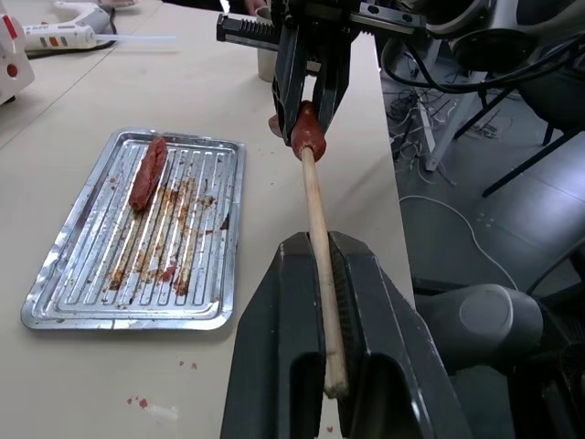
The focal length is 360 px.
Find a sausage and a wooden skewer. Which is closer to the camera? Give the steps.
Sausage: at (149, 173), depth ≈ 32.9 cm
Wooden skewer: at (335, 374), depth ≈ 6.4 cm
Compare the depths: 6.4 < 32.9
Answer: wooden skewer
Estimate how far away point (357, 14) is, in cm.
19.6
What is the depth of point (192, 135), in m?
0.385
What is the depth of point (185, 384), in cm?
23.0
